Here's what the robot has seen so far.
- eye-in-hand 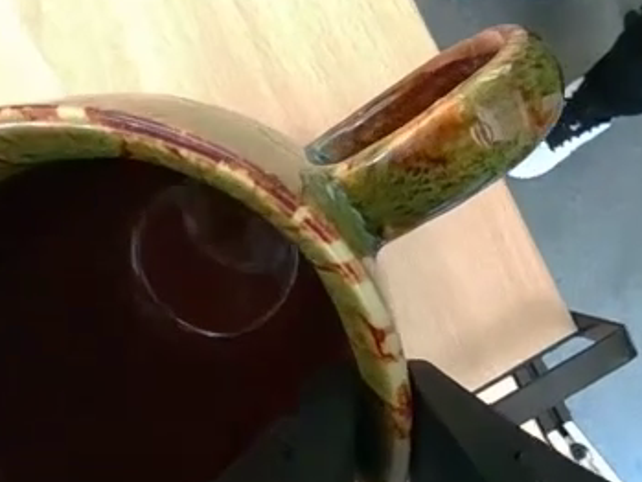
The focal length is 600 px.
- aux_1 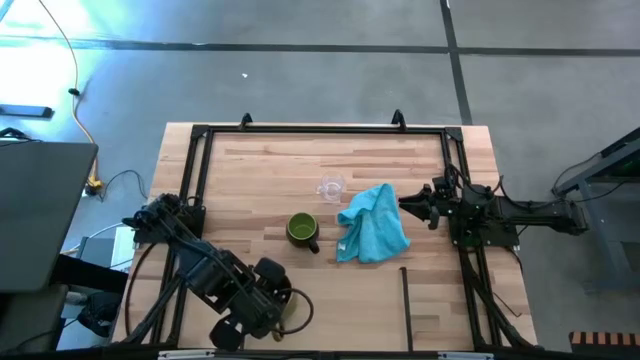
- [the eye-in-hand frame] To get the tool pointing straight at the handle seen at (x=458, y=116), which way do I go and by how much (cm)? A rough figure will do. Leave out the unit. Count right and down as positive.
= (1, -5)
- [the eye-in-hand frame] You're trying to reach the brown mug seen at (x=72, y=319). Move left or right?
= left
